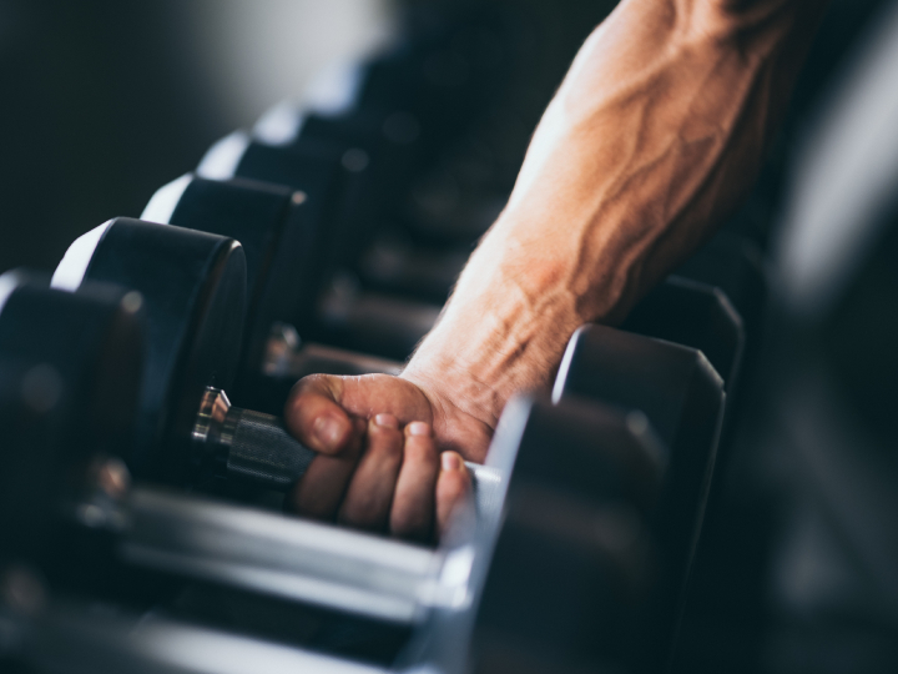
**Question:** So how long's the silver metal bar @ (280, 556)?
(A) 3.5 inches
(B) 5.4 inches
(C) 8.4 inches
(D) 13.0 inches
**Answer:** B

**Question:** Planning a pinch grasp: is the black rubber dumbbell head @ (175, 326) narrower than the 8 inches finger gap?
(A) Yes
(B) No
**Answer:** A

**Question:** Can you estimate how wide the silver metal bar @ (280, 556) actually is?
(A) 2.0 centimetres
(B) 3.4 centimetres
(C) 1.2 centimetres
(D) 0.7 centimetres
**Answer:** B

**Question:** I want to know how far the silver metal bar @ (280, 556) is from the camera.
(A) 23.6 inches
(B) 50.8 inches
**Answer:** A

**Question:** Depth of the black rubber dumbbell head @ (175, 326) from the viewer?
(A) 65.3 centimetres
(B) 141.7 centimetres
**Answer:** A

